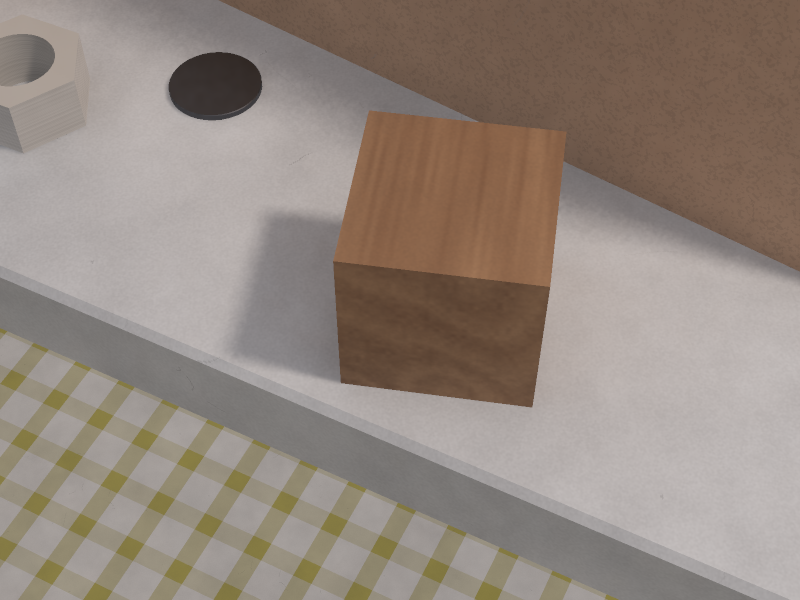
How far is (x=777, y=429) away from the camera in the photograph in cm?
29.7

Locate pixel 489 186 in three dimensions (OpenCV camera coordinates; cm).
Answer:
(1.9, -2.5, 28.2)

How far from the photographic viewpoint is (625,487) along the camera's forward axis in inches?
11.33

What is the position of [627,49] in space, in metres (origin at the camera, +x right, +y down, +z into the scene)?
(0.054, -0.059, 0.309)

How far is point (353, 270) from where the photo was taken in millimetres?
271

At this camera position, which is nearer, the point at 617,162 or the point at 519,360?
the point at 519,360

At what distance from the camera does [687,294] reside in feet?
1.053

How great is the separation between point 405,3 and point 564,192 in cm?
6.5

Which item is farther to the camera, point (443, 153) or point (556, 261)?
point (556, 261)

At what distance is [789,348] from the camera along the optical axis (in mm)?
311

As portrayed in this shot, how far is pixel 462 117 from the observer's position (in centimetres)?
35.9

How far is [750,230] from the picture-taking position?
326 millimetres

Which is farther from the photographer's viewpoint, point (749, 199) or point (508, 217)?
point (749, 199)

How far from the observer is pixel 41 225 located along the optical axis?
0.335 metres

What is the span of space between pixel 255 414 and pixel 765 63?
144 millimetres

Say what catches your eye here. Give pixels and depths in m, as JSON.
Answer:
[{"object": "block", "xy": [448, 257], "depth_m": 0.270}]

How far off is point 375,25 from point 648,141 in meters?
0.083

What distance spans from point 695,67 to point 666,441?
0.282 ft
